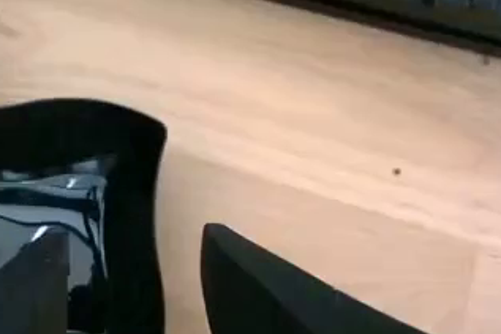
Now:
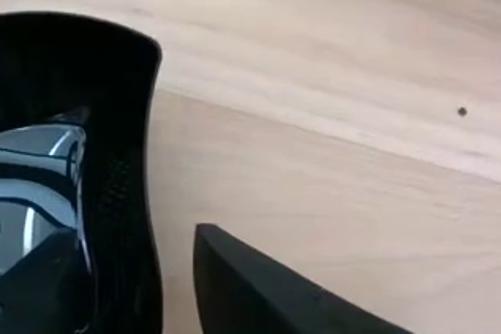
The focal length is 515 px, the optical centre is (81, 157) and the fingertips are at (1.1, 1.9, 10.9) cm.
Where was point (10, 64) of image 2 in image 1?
[52, 131]
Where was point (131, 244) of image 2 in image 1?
[144, 273]
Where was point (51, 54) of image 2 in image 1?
[86, 127]
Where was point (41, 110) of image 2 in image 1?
[74, 163]
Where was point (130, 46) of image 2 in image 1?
[146, 126]
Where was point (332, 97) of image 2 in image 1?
[298, 158]
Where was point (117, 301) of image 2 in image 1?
[135, 316]
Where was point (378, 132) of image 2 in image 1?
[333, 186]
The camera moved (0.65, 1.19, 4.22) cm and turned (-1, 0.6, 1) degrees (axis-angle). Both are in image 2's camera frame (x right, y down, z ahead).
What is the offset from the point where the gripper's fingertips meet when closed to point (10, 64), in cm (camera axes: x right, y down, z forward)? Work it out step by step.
Match in image 1: (52, 131)
Lens distortion: small
With the camera's turn undone = (52, 131) rotated by (1, -0.6, -1) degrees = (46, 123)
Disparity in y = 123 - 64 = 59 px
Pixels from centre = 123 - 157 = -34 px
Depth = (focal length × move down - pixels from centre × move ahead) / disparity = (515 × 1.19 - (-34) × 4.22) / 59 = (612.85 - (-143.48)) / 59 = 756.33 / 59 = 12.8 cm
Right of the camera = (x - centre x) × depth / focal length = (10 - 81) × 12.8 / 515 = -1.8 cm
Down from the camera = (y - centre y) × depth / focal length = (64 - 157) × 12.8 / 515 = -2.3 cm
From the fingertips = (right, down, depth) - fingertips = (-1.8, -2.3, 12.8) - (1.1, 1.9, 10.9) = (-2.9, -4.2, 1.9) cm
If I closed now, would that point be between the fingertips? no
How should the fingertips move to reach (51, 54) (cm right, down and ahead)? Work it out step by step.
Match in image 1: (86, 127)
Lens distortion: small
With the camera's turn undone = (86, 127) rotated by (1, -0.6, -1) degrees = (80, 118)
Disparity in y = 118 - 54 = 64 px
Pixels from centre = 118 - 157 = -39 px
Depth = (focal length × move down - pixels from centre × move ahead) / disparity = (515 × 1.19 - (-39) × 4.22) / 64 = (612.85 - (-164.58)) / 64 = 777.43 / 64 = 12.1 cm
Right of the camera = (x - centre x) × depth / focal length = (51 - 81) × 12.1 / 515 = -0.7 cm
Down from the camera = (y - centre y) × depth / focal length = (54 - 157) × 12.1 / 515 = -2.4 cm
From the fingertips = (right, down, depth) - fingertips = (-0.7, -2.4, 12.1) - (1.1, 1.9, 10.9) = (-1.8, -4.3, 1.2) cm
If I closed now, would that point be between the fingertips? no
